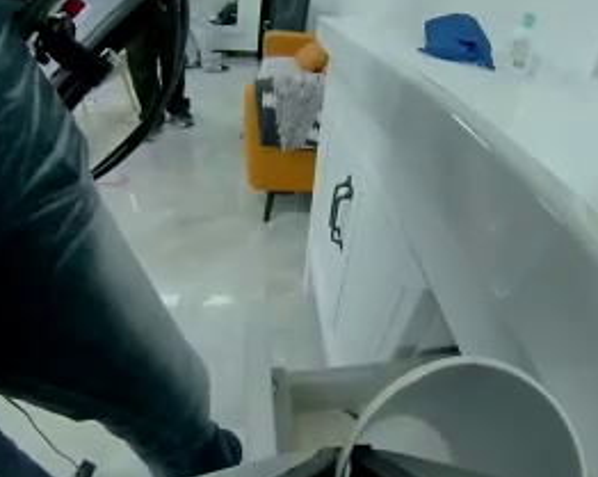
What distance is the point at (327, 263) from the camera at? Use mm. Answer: 751
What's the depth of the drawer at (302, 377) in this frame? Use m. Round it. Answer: 0.28
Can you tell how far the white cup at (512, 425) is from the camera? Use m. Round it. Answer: 0.10
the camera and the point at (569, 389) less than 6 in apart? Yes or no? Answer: yes
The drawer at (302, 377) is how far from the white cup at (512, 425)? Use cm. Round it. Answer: 21
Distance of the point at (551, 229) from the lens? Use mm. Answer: 97
